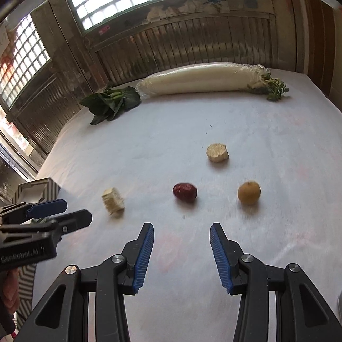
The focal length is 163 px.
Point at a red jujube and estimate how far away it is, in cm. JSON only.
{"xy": [185, 192], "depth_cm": 17.6}
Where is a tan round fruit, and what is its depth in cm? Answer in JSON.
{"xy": [248, 192], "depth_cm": 15.3}
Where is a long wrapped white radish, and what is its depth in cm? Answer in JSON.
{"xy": [199, 78], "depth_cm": 28.9}
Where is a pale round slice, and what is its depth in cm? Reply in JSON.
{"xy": [218, 152], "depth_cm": 19.8}
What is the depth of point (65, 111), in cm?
61.1
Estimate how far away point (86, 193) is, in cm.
23.9
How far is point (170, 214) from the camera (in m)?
0.184
